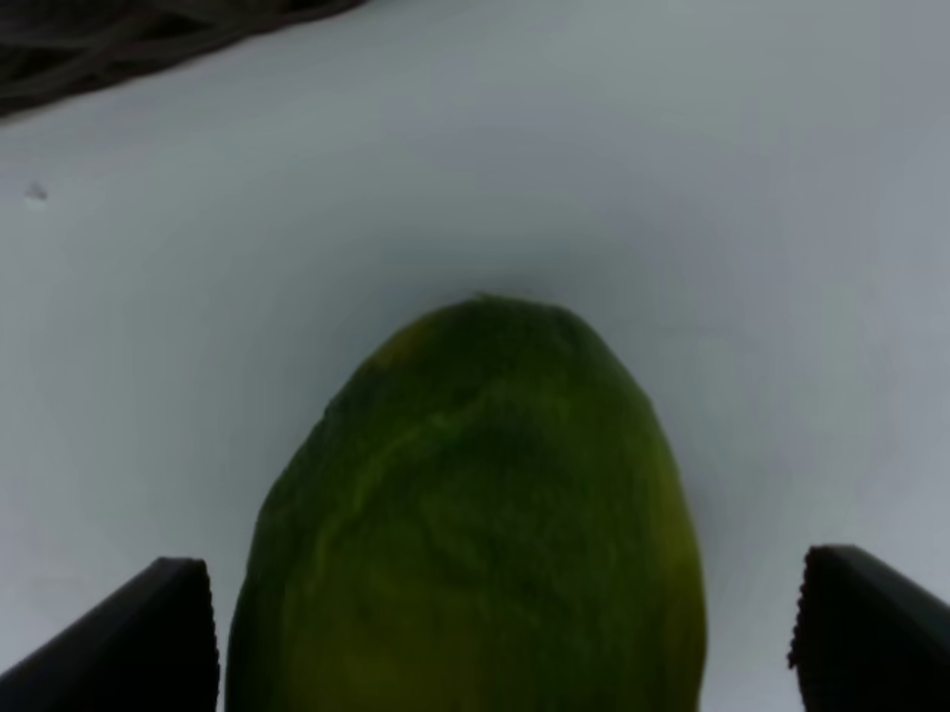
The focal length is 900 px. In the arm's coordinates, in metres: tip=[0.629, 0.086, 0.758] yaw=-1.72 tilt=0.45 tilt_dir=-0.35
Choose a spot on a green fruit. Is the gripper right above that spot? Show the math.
Green fruit: at (475, 519)
Where the gripper would land: (507, 580)
Offset right in the picture ≈ -0.007 m
Offset up in the picture ≈ 0.011 m
Picture right, in the arm's axes = (cos(yaw), sin(yaw)) = (cos(-1.72), sin(-1.72)) = (-0.149, -0.989)
Picture up, in the arm's axes = (-sin(yaw), cos(yaw)) = (0.989, -0.149)
Move = offset right · picture right + offset up · picture up = -0.007 · (-0.149, -0.989) + 0.011 · (0.989, -0.149) = (0.012, 0.005) m
Goal = tip + move = (0.629, 0.086) + (0.012, 0.005) = (0.641, 0.091) m
Length of the move = √(0.012² + 0.005²) = 0.013 m
Lined up (within 0.02 m)? 0.013 < 0.02, so yes
